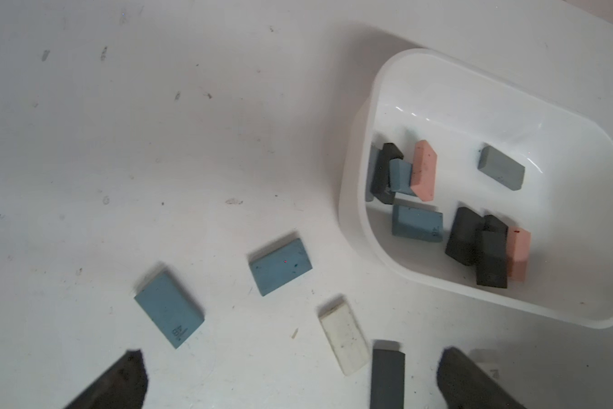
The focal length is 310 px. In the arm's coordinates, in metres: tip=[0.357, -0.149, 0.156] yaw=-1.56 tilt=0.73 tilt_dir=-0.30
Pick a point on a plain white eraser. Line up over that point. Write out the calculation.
Plain white eraser: at (343, 337)
Where the gripper would land: (238, 303)
Error right in the image ≈ 0.080 m
Error up in the image ≈ -0.025 m
Image right, in the arm's axes = (cos(yaw), sin(yaw)) = (cos(-1.56), sin(-1.56)) = (0.011, -1.000)
Image up, in the arm's axes = (-sin(yaw), cos(yaw)) = (1.000, 0.011)
Move = error right × image right + error up × image up = 0.080 × (0.011, -1.000) + (-0.025) × (1.000, 0.011) = (-0.024, -0.080) m
New position = tip + move = (0.357, -0.149) + (-0.024, -0.080) = (0.333, -0.229) m
Distance to move = √((-0.024)² + (-0.080)²) = 0.084 m
Lined up before the move (within 0.02 m)? 0.084 ≥ 0.02, so no
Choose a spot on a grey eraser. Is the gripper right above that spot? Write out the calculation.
Grey eraser: at (500, 167)
Where the gripper would land: (238, 303)
Error right in the image ≈ 0.248 m
Error up in the image ≈ 0.112 m
Image right, in the arm's axes = (cos(yaw), sin(yaw)) = (cos(-1.56), sin(-1.56)) = (0.011, -1.000)
Image up, in the arm's axes = (-sin(yaw), cos(yaw)) = (1.000, 0.011)
Move = error right × image right + error up × image up = 0.248 × (0.011, -1.000) + 0.112 × (1.000, 0.011) = (0.115, -0.247) m
New position = tip + move = (0.357, -0.149) + (0.115, -0.247) = (0.472, -0.396) m
Distance to move = √(0.115² + (-0.247)²) = 0.272 m
Lined up (within 0.02 m)? 0.272 ≥ 0.02, so no
